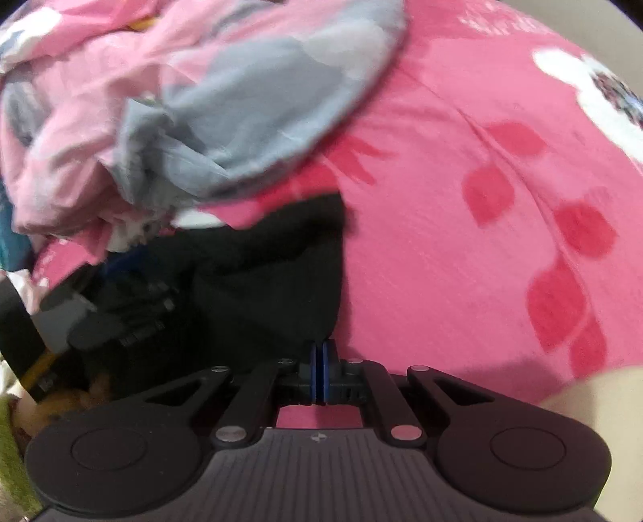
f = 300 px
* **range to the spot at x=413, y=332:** 6.5 inches
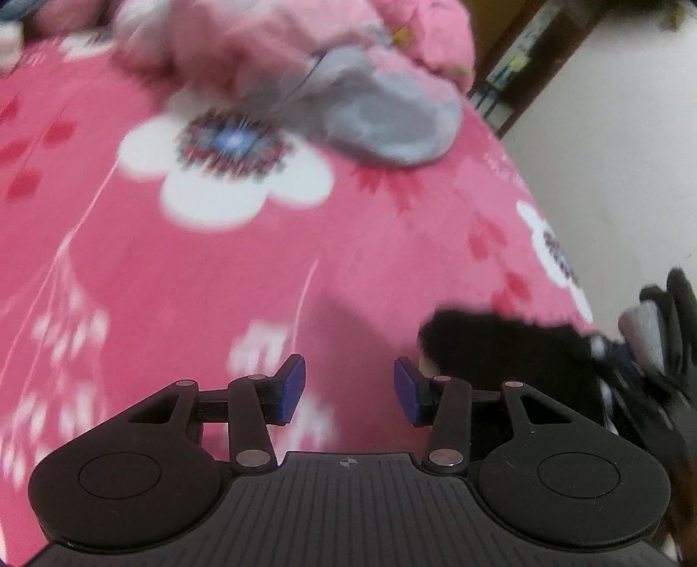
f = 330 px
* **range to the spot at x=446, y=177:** 18.3 inches
